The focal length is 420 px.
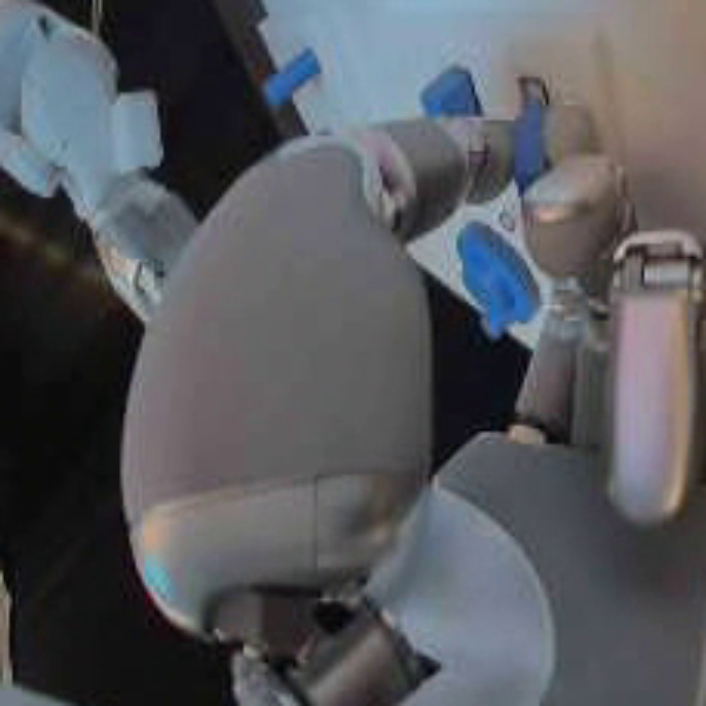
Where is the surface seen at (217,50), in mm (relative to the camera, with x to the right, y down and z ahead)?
(-251, -372, 618)

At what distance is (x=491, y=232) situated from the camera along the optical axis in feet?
0.74

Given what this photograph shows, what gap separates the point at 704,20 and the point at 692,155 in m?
0.04

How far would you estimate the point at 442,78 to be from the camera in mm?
139

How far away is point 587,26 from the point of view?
8.5cm

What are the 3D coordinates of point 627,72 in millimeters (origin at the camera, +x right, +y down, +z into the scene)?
(73, -59, 84)

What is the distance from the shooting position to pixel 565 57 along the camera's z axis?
3.86 inches

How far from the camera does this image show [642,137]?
0.306 feet

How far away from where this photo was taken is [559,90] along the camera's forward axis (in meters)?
0.11

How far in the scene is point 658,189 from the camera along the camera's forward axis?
101 millimetres

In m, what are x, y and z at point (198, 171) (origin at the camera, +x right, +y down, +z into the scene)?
(-0.277, -0.229, 0.693)

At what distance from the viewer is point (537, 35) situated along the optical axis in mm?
102

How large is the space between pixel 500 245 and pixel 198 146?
618mm

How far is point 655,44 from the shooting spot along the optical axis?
72 mm
